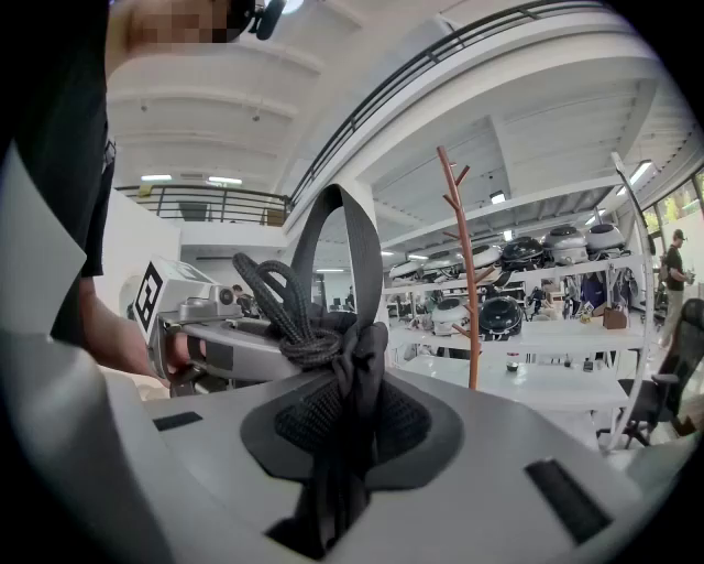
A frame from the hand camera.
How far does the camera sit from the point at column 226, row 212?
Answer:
Estimated at 304 cm.
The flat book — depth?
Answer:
I can't answer that: there isn't a flat book in the photo.
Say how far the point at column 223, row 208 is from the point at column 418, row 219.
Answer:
Estimated: 444 cm.
